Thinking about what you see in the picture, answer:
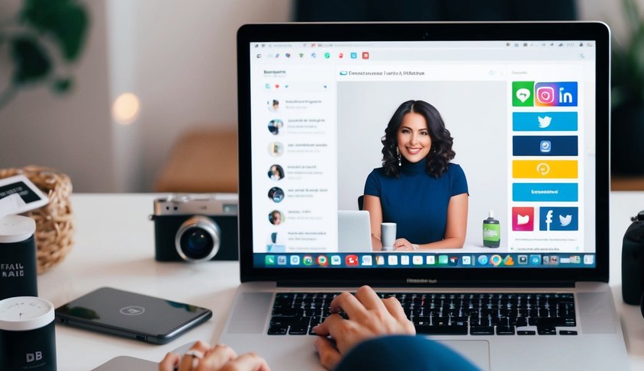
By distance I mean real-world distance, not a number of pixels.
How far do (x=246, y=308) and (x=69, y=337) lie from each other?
0.70ft

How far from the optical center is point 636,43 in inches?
115

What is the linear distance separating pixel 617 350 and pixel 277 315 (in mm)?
397

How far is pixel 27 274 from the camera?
4.15ft

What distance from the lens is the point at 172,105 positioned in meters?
3.40

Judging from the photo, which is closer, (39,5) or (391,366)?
(391,366)

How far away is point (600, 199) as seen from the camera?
120cm

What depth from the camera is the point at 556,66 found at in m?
1.21

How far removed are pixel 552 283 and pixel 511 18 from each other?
6.42ft

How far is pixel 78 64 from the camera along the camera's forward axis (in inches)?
124

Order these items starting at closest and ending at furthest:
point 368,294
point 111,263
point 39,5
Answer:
point 368,294 → point 111,263 → point 39,5

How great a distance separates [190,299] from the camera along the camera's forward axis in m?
1.31

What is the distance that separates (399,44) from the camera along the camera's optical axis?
1234 mm

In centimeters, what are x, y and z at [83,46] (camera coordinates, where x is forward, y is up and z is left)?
(314, 43, 74)

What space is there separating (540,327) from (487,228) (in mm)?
155

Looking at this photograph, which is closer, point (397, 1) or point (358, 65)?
point (358, 65)

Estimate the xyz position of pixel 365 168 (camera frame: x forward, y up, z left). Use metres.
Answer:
(1.23, 0.02, -0.05)

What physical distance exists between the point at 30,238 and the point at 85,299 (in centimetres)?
11

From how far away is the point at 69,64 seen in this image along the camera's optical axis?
3153 mm

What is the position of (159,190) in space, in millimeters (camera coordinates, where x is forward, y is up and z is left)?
(2970, -16, 478)

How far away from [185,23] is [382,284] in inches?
87.6

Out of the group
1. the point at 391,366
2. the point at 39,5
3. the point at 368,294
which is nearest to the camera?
the point at 391,366

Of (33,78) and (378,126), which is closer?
(378,126)
